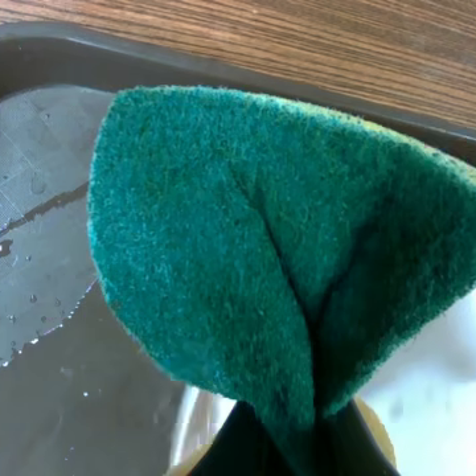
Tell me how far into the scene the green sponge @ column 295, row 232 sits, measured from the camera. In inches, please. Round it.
It's roughly 3 inches from the lens.
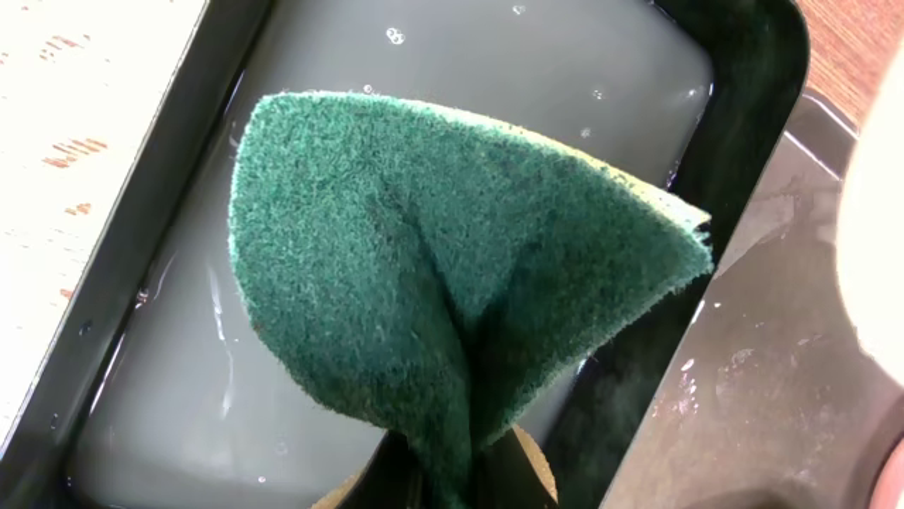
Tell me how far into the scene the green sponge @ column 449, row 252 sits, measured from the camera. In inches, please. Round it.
It's roughly 3 inches from the lens.
